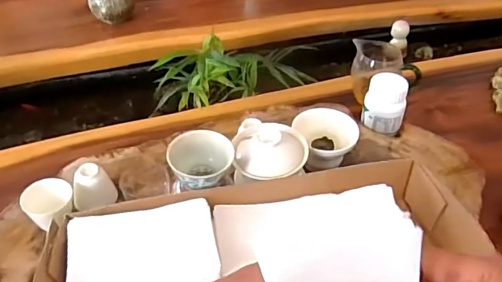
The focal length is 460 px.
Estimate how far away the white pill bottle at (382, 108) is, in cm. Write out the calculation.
Endpoints: (390, 72), (378, 132)
Real size: about 9.1 cm
Apparent size = sqrt((390 - 378)^2 + (132 - 72)^2) = 61 px
Distance from the camera = focal length * real size / apparent size = 460 * 9.1 / 61 = 68.6 cm
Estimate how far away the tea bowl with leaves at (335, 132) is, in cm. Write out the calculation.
Endpoints: (291, 127), (358, 127)
Real size: about 8.8 cm
Apparent size = 358 - 291 = 67 px
Distance from the camera = focal length * real size / apparent size = 460 * 8.8 / 67 = 60.4 cm
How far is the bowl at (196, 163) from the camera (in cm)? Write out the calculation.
Endpoints: (165, 157), (234, 157)
Real size: about 7.9 cm
Apparent size = 234 - 165 = 69 px
Distance from the camera = focal length * real size / apparent size = 460 * 7.9 / 69 = 52.7 cm
